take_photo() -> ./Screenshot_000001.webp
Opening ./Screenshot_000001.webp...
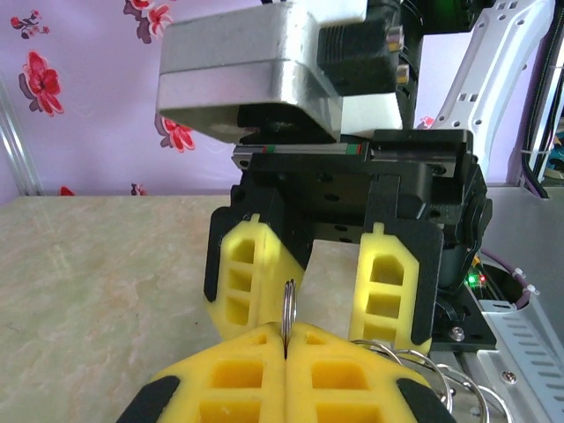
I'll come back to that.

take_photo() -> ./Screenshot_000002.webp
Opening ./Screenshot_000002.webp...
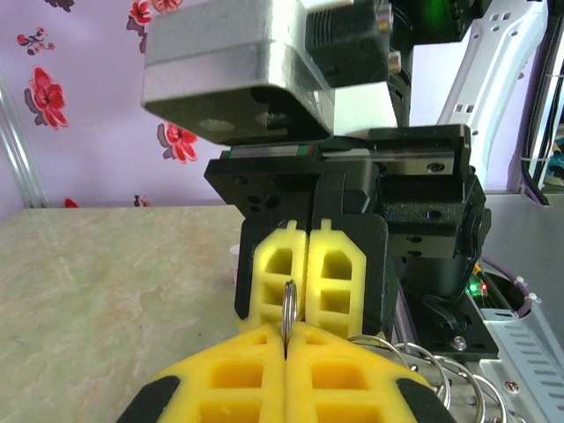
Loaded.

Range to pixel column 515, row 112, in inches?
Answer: About 23.8 inches.
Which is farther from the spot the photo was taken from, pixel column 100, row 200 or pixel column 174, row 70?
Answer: Pixel column 100, row 200 sits farther back.
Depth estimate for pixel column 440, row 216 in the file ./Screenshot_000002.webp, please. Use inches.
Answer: Close to 5.5 inches.
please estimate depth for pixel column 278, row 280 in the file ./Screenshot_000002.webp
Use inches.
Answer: About 4.8 inches.
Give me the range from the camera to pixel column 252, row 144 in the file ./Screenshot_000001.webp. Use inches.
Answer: About 6.0 inches from the camera.
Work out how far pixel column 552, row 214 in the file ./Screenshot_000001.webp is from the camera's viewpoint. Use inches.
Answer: 21.4 inches from the camera.
